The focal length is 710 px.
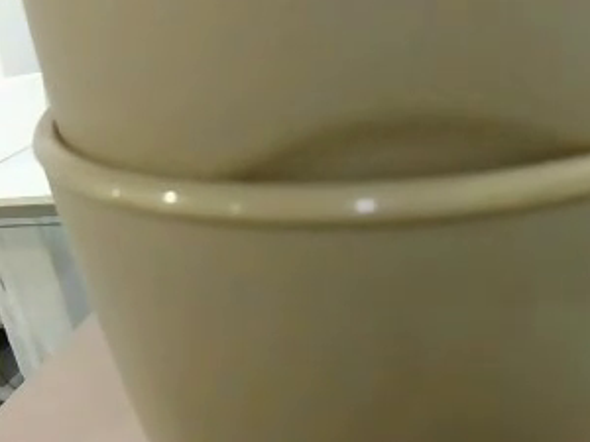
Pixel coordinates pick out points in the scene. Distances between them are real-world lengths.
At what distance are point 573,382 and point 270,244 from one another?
0.104 feet

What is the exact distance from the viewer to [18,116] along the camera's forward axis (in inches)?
57.29

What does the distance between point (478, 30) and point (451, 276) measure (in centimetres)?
1.9

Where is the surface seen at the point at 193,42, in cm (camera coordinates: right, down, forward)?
(-0.8, -1.3, 5.2)

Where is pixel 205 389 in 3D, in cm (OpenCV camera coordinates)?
(-0.9, 1.6, 6.7)

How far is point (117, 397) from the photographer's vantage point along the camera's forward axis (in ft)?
1.693

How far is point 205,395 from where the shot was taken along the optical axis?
68 mm

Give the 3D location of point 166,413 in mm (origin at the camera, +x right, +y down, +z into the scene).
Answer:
(-14, 20, 74)

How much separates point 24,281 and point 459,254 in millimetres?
2223

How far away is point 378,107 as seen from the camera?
0.052 meters

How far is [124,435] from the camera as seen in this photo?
1.542 ft

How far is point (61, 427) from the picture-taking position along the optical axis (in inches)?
19.09

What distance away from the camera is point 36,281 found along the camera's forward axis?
2.084m

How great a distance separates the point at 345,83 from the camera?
0.051 metres

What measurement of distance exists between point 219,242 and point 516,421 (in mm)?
33

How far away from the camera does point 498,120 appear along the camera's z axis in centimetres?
5.2

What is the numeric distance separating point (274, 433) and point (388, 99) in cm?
3.4
